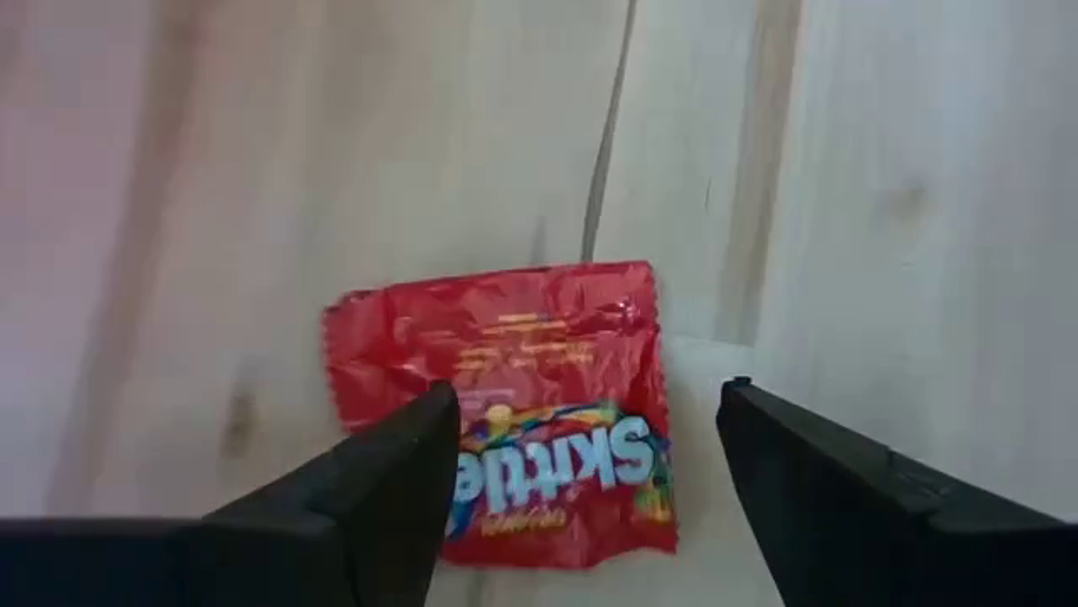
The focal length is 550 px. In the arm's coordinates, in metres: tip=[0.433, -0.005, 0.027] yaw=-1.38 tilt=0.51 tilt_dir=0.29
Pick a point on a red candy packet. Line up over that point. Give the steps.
Red candy packet: at (536, 336)
Going straight down, the gripper lands at: (591, 403)
Offset right in the picture: about -0.013 m
Offset up in the picture: about 0.017 m
Picture right, in the arm's axes = (cos(yaw), sin(yaw)) = (cos(-1.38), sin(-1.38)) = (0.190, -0.982)
Picture up, in the arm's axes = (-sin(yaw), cos(yaw)) = (0.982, 0.190)
Move = offset right * picture right + offset up * picture up = -0.013 * (0.190, -0.982) + 0.017 * (0.982, 0.190) = (0.014, 0.016) m
New position = tip + move = (0.433, -0.005) + (0.014, 0.016) = (0.447, 0.011) m
Length of the move = sqrt(0.014^2 + 0.016^2) = 0.021 m
Lined up before moving (within 0.02 m)? 0.021 >= 0.02, so no
